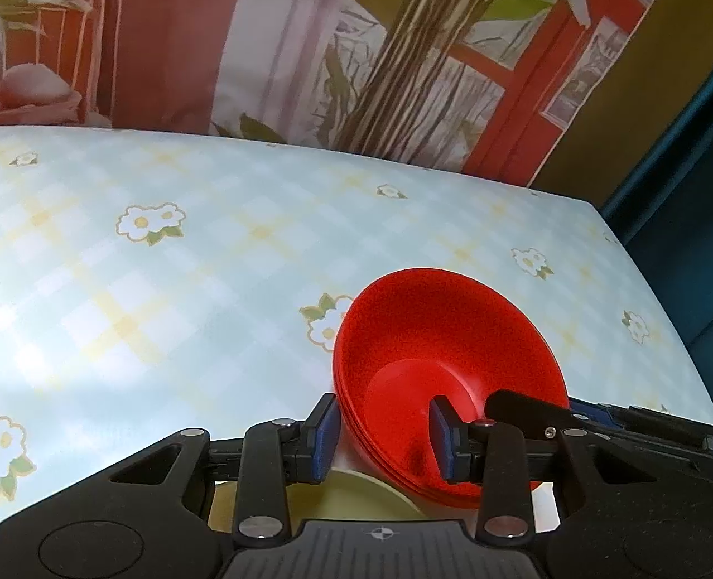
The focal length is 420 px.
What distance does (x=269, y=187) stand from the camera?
1.007 feet

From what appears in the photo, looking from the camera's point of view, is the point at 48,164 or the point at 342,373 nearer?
the point at 342,373

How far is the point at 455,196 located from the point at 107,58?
1.234 feet

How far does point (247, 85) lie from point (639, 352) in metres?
0.463

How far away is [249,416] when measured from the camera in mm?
192

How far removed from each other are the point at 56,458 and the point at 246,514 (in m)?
0.147

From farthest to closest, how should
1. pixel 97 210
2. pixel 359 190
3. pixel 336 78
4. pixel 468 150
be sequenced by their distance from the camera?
1. pixel 468 150
2. pixel 336 78
3. pixel 359 190
4. pixel 97 210

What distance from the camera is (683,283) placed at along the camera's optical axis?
0.409m

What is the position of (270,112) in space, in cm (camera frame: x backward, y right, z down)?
(-39.9, -9.1, -18.2)

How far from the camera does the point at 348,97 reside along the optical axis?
1.297 feet

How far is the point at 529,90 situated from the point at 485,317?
32.2cm

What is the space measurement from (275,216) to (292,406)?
0.460 ft

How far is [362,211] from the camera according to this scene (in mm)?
323

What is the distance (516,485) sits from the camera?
0.070 metres

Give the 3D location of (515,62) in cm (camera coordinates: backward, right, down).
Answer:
(-36.9, 16.2, -24.0)

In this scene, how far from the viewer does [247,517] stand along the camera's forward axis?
0.208 feet

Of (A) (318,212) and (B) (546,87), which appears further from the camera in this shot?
(B) (546,87)

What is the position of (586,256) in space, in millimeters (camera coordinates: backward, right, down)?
(-409, 250, -39)

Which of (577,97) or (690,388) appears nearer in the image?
(690,388)

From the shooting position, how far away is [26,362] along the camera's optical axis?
162 mm

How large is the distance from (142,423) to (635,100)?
66.0 centimetres

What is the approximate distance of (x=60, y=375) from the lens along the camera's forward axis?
0.546ft

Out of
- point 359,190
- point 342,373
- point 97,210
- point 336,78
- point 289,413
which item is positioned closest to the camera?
point 342,373
